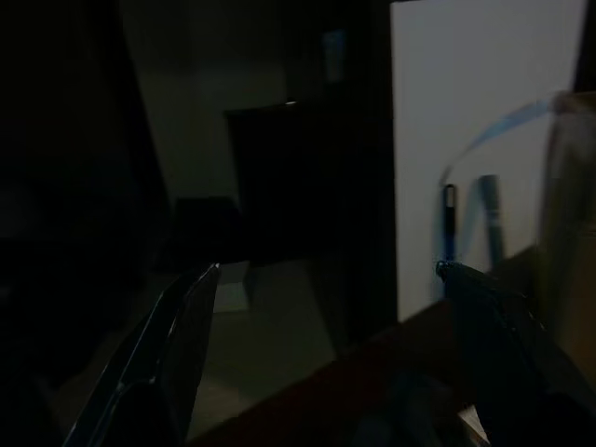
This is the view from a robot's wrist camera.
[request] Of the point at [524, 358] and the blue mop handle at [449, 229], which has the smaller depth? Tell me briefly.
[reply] Looks like the point at [524, 358].
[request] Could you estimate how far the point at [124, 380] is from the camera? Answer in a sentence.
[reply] The point at [124, 380] sits about 7 cm away.
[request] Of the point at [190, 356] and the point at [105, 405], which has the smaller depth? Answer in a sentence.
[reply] It's the point at [105, 405].
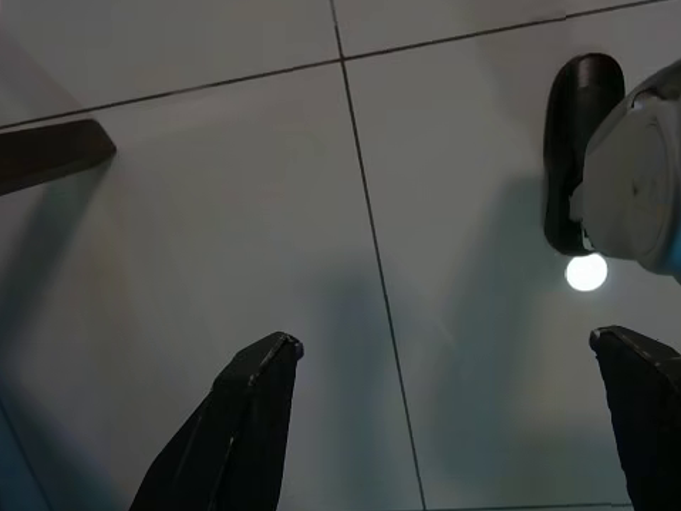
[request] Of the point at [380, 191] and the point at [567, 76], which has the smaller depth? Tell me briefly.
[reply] Looks like the point at [567, 76].
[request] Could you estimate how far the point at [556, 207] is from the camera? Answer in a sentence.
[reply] The point at [556, 207] sits about 56 cm away.
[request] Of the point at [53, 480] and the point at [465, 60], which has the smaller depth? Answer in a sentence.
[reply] It's the point at [465, 60].
